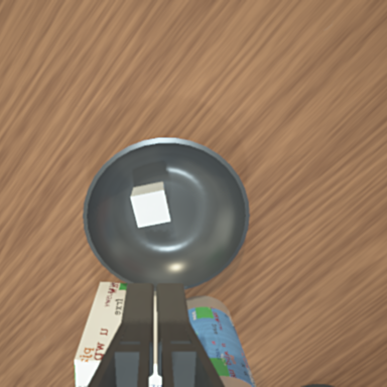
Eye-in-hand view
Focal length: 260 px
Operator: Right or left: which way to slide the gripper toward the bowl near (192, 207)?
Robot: right
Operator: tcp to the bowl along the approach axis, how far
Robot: about 13 centimeters
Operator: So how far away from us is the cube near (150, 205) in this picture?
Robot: about 19 centimeters
